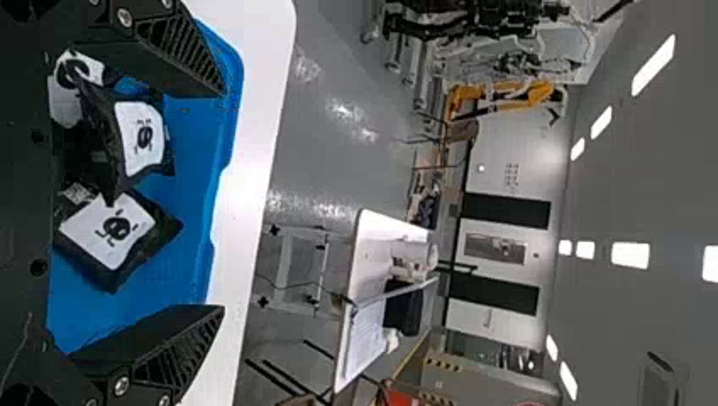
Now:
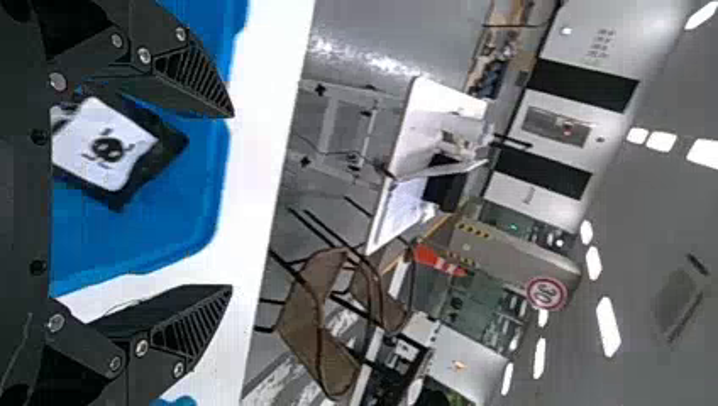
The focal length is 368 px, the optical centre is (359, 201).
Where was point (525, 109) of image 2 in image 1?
[464, 236]
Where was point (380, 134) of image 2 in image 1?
[334, 266]
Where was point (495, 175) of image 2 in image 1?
[451, 302]
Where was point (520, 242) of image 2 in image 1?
[492, 369]
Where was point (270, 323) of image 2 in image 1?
out of view
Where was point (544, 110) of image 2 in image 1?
[480, 235]
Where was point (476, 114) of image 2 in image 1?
[420, 238]
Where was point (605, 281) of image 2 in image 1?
[585, 398]
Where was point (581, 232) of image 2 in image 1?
[548, 349]
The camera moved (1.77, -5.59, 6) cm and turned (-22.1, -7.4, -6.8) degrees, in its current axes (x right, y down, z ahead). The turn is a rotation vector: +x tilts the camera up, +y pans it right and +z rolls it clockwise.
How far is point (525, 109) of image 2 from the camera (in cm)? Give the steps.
Same point in image 1: (464, 236)
Lens distortion: small
Corrected for the turn = (464, 236) rotated by (22.1, 7.4, 6.8) degrees = (526, 106)
Disparity in y = 106 - 109 = -3 px, too small to triangulate
Depth: about 875.8 cm
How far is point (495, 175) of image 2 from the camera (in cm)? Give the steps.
Same point in image 1: (451, 302)
Lens distortion: small
Corrected for the turn = (451, 302) rotated by (22.1, 7.4, 6.8) degrees = (495, 172)
Disparity in y = 172 - 175 = -3 px, too small to triangulate
Depth: about 951.9 cm
